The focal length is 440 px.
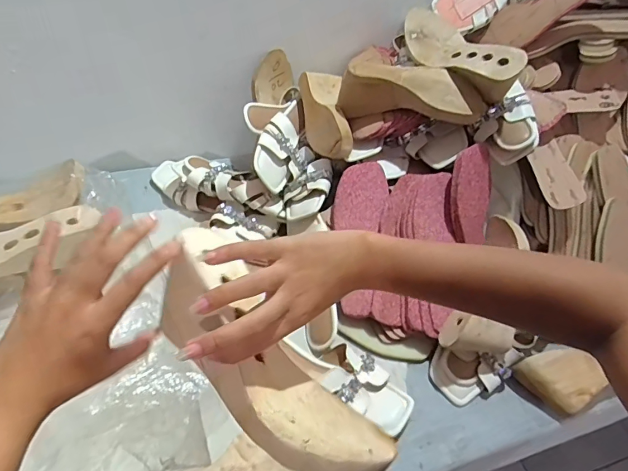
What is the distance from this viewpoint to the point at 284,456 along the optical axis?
293 millimetres

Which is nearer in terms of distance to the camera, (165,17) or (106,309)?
(106,309)

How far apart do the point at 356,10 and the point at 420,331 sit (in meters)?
0.580

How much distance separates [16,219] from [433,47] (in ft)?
2.238

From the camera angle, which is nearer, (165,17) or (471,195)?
(471,195)

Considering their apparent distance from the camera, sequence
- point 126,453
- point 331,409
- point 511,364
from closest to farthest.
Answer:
point 331,409 → point 126,453 → point 511,364

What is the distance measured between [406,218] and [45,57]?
65.1 cm

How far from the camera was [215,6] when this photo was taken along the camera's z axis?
802mm

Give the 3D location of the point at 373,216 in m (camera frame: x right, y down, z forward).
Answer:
(0.093, -0.029, 0.684)

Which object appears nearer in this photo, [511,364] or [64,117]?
[511,364]

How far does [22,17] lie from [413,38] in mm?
619

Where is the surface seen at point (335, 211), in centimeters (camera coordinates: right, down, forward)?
(3.5, -3.8, 70.4)

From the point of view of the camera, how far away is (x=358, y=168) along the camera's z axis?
69.6 cm

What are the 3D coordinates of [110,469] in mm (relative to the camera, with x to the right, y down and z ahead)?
(-237, 273, 515)

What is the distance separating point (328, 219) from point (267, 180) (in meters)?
0.123

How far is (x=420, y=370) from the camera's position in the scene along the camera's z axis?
63.4cm

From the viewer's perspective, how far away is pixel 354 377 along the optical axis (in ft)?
1.889

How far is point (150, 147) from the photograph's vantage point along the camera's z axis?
2.885ft

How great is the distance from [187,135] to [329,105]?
1.085ft

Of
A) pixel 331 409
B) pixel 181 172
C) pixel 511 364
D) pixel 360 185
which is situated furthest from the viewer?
pixel 181 172

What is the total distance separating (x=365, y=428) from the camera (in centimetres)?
33.5

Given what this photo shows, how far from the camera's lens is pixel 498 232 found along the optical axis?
656 mm

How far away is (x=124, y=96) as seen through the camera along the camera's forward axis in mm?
825
